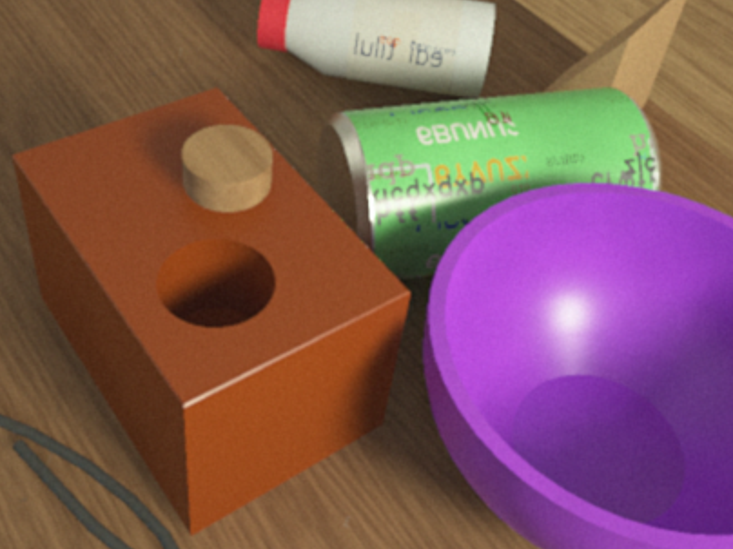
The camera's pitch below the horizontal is 48 deg.
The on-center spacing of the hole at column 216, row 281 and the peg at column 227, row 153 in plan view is 4.3 centimetres.
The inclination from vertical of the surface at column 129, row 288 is 90 deg.
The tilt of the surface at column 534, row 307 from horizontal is 50 deg.
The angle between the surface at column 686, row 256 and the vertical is 11 deg.
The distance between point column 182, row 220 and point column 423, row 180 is 8.9 centimetres.
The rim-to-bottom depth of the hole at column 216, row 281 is 3.3 centimetres.
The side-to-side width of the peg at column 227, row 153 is 2.8 centimetres.
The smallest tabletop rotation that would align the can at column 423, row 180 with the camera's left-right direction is 16 deg.
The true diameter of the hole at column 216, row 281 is 3.4 centimetres.
